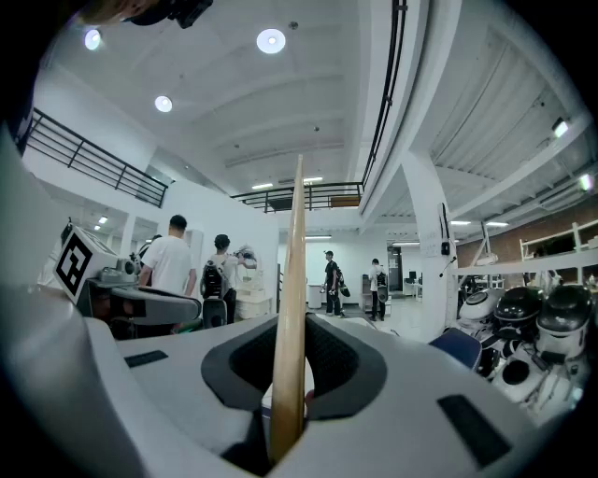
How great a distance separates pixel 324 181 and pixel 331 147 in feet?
6.781

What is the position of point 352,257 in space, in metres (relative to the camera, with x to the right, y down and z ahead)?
(1.898, 0.490, 4.666)

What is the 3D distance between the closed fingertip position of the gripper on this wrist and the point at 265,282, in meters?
2.294

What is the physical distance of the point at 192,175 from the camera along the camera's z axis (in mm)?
5669

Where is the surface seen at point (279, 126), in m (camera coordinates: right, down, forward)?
(-0.667, -4.344, 4.335)

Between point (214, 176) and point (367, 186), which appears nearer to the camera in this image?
point (367, 186)

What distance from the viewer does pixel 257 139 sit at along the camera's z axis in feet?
16.056

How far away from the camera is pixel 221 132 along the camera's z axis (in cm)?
433.5

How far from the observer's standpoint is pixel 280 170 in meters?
6.749

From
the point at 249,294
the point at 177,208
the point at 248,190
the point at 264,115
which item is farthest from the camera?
the point at 248,190

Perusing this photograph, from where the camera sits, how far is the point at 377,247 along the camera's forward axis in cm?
457.5

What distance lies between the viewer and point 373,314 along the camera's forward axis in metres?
3.580

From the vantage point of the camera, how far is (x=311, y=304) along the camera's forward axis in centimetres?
427.8

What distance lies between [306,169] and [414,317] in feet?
24.469

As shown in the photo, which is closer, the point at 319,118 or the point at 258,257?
the point at 258,257

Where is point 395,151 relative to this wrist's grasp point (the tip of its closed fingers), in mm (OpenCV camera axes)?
(1209, -1178, 1237)

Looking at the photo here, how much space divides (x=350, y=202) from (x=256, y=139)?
457.9cm

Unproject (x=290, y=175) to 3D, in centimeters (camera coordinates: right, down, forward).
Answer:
(-41.2, -365.1, 709.3)

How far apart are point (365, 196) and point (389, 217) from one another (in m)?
1.262

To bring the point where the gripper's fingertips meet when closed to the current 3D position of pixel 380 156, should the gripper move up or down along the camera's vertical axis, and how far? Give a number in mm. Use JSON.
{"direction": "up", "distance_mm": 1281}

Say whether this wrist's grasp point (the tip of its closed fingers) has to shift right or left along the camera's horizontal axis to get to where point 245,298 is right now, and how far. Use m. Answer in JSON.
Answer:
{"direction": "left", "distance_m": 0.775}

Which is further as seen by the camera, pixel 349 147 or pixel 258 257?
pixel 349 147

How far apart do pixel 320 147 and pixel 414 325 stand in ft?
22.618

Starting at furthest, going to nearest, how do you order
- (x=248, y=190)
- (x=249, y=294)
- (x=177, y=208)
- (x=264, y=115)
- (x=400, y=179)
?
(x=248, y=190)
(x=264, y=115)
(x=177, y=208)
(x=249, y=294)
(x=400, y=179)

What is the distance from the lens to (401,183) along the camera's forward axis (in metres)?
1.663

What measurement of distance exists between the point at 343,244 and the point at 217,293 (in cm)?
422.5

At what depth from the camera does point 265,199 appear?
14.870 feet
